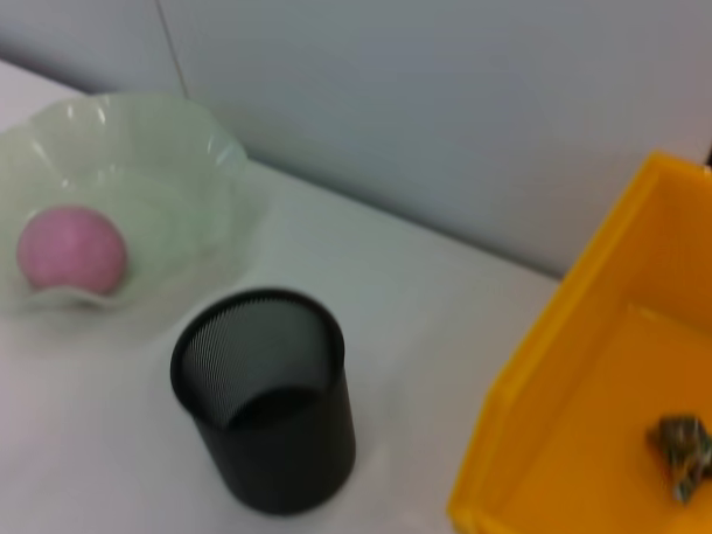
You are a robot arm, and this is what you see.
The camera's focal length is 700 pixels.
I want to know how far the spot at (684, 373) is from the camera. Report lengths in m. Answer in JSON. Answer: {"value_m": 0.429}
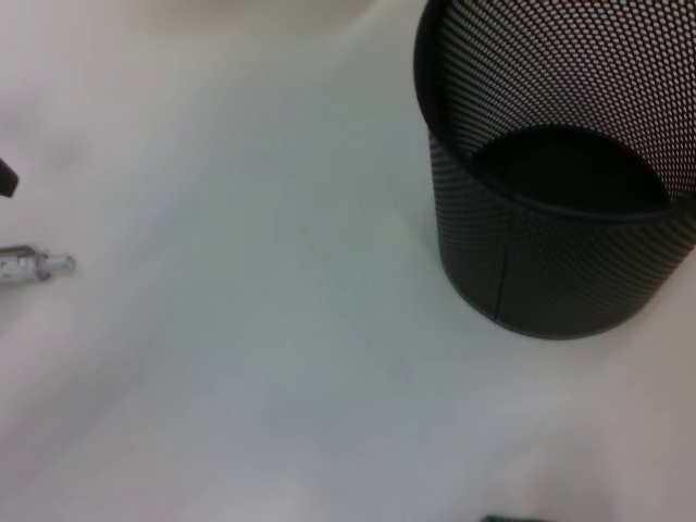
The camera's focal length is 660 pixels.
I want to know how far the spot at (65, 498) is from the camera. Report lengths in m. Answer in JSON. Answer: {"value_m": 0.228}
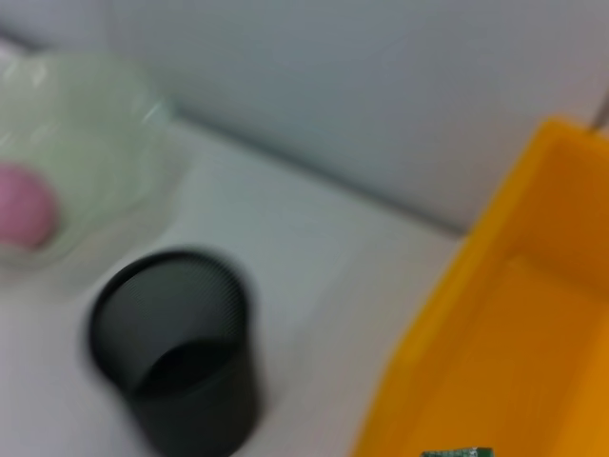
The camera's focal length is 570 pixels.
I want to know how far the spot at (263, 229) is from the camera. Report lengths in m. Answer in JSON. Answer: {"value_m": 0.465}
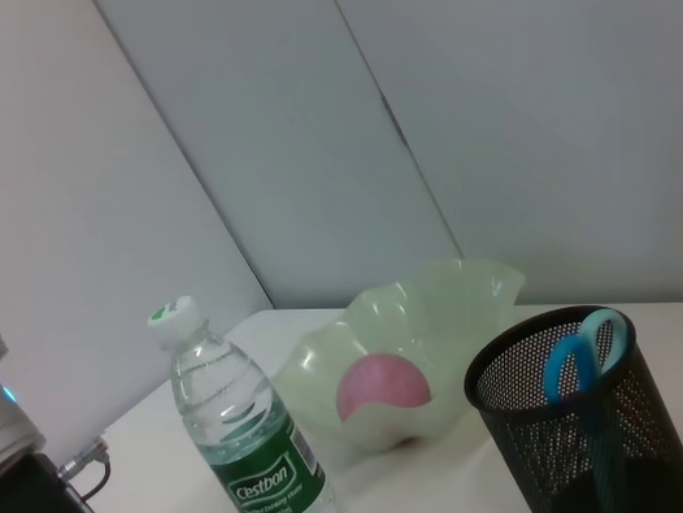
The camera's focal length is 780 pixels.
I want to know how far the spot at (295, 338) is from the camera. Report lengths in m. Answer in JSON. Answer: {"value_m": 0.862}
